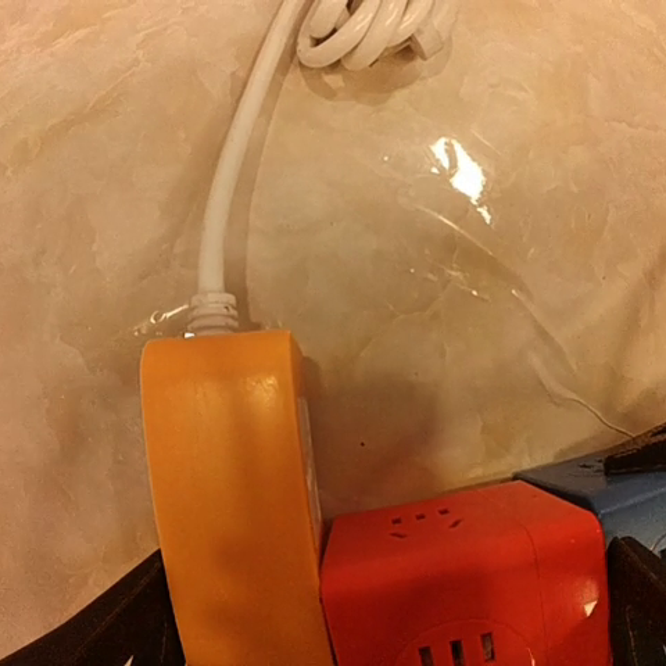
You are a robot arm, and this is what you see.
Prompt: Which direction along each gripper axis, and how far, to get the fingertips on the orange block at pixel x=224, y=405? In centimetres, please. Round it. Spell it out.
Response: left: three centimetres / up: four centimetres / forward: one centimetre

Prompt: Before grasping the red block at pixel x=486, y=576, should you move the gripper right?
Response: yes

